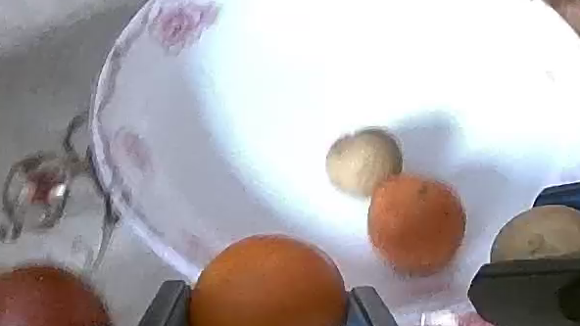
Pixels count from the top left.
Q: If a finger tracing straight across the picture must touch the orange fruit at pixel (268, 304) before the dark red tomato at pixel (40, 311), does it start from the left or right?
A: Right
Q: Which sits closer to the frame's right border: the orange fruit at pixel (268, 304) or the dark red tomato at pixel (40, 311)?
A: The orange fruit
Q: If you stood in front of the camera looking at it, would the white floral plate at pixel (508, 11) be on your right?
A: No
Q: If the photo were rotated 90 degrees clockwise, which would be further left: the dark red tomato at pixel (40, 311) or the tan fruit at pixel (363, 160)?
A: The dark red tomato
